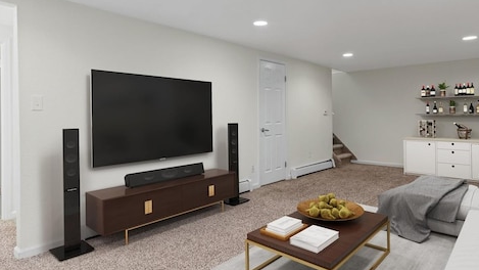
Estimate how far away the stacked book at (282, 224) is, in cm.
232.0
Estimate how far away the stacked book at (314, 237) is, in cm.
212.3
